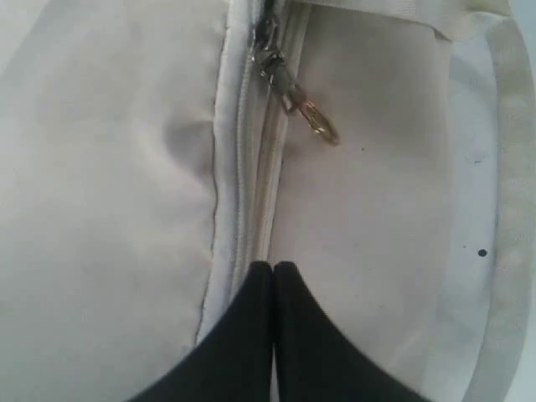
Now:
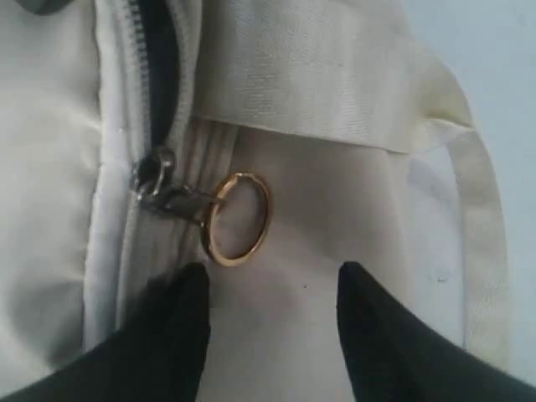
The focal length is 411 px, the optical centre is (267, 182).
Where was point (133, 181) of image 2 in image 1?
[251, 39]
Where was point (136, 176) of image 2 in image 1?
[253, 34]
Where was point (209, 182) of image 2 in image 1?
[290, 57]
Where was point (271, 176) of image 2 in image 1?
[336, 55]
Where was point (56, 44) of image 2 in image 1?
out of view
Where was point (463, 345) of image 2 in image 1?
[495, 216]
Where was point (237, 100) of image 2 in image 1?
out of view
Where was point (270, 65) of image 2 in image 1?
out of view
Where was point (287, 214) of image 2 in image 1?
[349, 88]
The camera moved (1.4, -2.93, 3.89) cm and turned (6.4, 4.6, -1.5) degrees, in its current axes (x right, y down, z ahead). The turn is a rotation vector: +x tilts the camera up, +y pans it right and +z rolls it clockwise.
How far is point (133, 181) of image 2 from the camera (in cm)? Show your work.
Match in image 1: (251, 39)
Lens distortion: small
Corrected for the turn = (251, 39) rotated by (-6.4, -4.6, 1.5) degrees = (222, 87)
Disparity in y = 87 − 181 = -94 px
Pixels from centre = 87 − 182 = -95 px
Depth = (focal length × move down − pixels from centre × move ahead) ÷ disparity = (411 × (-2.93) − (-95) × 3.89) ÷ (-94) = (-1204.23 − (-369.55)) ÷ (-94) = -834.68 ÷ (-94) = 8.9 cm
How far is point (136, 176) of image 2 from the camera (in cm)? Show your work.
Match in image 1: (253, 34)
Lens distortion: small
Corrected for the turn = (253, 34) rotated by (-6.4, -4.6, 1.5) degrees = (224, 83)
Disparity in y = 83 − 176 = -93 px
Pixels from centre = 83 − 182 = -99 px
Depth = (focal length × move down − pixels from centre × move ahead) ÷ disparity = (411 × (-2.93) − (-99) × 3.89) ÷ (-93) = (-1204.23 − (-385.11)) ÷ (-93) = -819.12 ÷ (-93) = 8.8 cm
